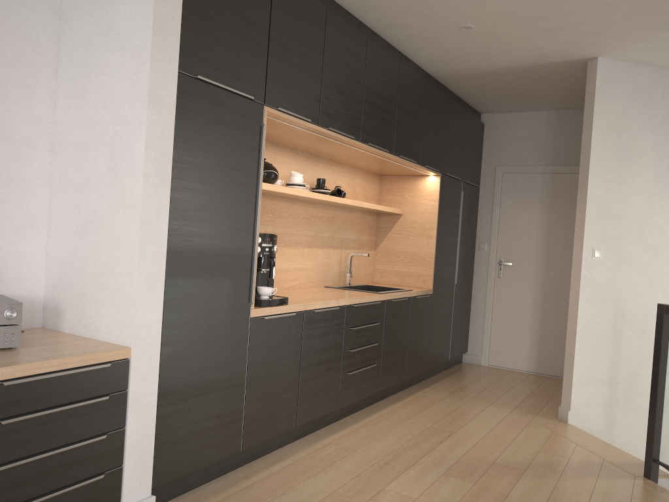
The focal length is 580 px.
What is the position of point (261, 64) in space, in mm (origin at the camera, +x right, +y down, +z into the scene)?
(-366, -938, 2913)

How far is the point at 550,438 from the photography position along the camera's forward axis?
3902 millimetres

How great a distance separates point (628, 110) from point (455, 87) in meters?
1.53

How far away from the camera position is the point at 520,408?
15.1 ft

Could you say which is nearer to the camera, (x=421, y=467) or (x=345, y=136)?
(x=421, y=467)

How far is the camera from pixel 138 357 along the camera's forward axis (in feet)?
7.75

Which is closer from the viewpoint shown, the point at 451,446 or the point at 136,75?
the point at 136,75

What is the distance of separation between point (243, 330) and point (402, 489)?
1141 mm

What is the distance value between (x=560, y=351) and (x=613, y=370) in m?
1.48

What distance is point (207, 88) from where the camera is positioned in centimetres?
260

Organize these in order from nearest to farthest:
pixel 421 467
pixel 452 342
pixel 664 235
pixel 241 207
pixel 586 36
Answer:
pixel 241 207 → pixel 421 467 → pixel 586 36 → pixel 664 235 → pixel 452 342

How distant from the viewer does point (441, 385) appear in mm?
5194

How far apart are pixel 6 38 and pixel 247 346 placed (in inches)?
68.7

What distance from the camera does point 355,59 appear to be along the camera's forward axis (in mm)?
3724

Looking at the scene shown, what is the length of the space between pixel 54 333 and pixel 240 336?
849 millimetres

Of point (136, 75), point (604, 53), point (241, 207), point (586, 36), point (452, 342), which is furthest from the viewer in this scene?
point (452, 342)

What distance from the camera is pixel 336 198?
4302 millimetres

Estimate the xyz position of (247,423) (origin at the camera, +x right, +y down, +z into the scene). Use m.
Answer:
(-0.45, 0.90, 3.02)

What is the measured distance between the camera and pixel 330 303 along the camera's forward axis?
368cm

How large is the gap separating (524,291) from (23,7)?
5.05 m

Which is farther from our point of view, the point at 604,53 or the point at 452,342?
the point at 452,342

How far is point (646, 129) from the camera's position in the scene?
4.35 meters

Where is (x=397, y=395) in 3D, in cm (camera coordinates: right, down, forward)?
(52, 118, 473)
